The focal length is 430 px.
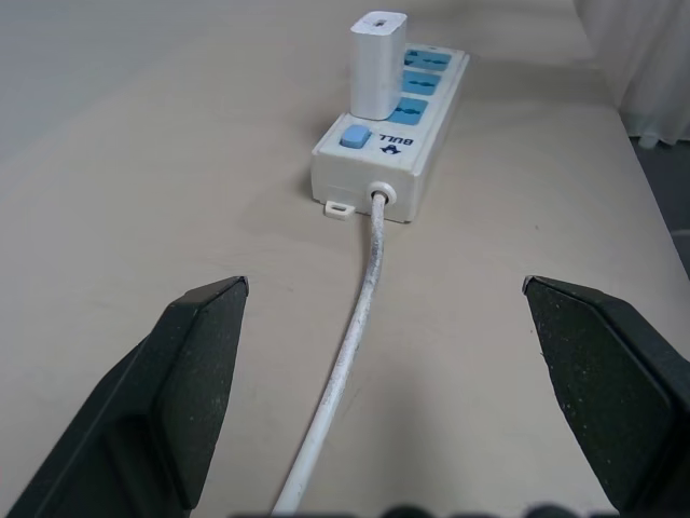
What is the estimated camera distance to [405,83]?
262 millimetres

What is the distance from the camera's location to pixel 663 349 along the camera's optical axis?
6.8 centimetres

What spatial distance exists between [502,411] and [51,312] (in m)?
0.19

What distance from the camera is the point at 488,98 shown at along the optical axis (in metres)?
0.32

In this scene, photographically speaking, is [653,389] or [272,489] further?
[272,489]

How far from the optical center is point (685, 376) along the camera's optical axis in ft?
0.21

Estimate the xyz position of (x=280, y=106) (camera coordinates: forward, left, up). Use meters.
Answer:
(0.303, 0.046, 0.110)

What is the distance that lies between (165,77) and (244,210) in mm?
183

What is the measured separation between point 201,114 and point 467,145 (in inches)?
7.17

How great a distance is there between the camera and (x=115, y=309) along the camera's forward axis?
0.18 m

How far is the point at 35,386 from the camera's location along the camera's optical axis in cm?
15.6

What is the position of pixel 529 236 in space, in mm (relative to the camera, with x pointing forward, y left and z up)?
(218, -95, 12)

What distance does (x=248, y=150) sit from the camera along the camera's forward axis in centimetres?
26.5

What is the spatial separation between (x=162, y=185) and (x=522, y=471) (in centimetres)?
22.2

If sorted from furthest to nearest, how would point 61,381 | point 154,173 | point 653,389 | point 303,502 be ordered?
point 154,173 > point 61,381 > point 303,502 > point 653,389

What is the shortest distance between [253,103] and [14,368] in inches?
8.70

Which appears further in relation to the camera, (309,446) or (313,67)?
(313,67)

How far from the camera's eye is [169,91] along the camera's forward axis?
1.039ft

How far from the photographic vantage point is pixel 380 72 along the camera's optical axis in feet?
0.70

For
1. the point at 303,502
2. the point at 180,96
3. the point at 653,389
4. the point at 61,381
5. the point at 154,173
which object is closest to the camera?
the point at 653,389

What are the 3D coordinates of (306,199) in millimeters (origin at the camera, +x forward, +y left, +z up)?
(235, 21, 34)

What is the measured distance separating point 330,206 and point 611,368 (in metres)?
0.17

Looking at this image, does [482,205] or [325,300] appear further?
[482,205]
